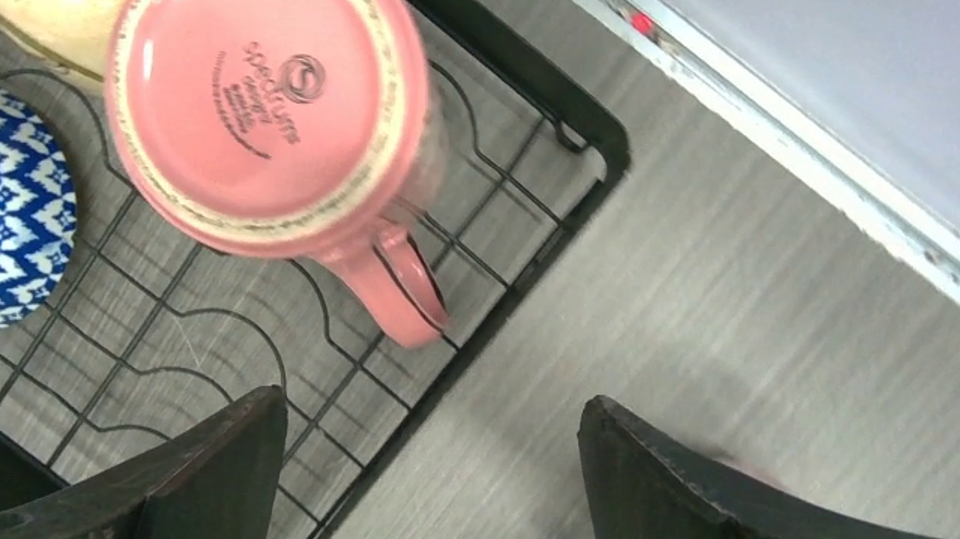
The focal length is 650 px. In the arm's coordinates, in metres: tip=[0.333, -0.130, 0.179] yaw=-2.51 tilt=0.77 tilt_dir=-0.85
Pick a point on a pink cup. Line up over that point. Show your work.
Pink cup: at (271, 98)
Going straight down, the gripper lands at: (466, 333)
Error right in the image ≈ -0.041 m
Error up in the image ≈ 0.075 m
Image right, in the arm's axes = (cos(yaw), sin(yaw)) = (cos(-2.51), sin(-2.51)) = (-0.807, -0.590)
Image up, in the arm's axes = (-sin(yaw), cos(yaw)) = (0.590, -0.807)
Move = error right * image right + error up * image up = -0.041 * (-0.807, -0.590) + 0.075 * (0.590, -0.807) = (0.077, -0.036) m
Goal = tip + move = (0.333, -0.130) + (0.077, -0.036) = (0.410, -0.166) m
Distance to move = sqrt(0.077^2 + (-0.036)^2) = 0.085 m
Lined up before the move (within 0.02 m)? 0.085 >= 0.02, so no
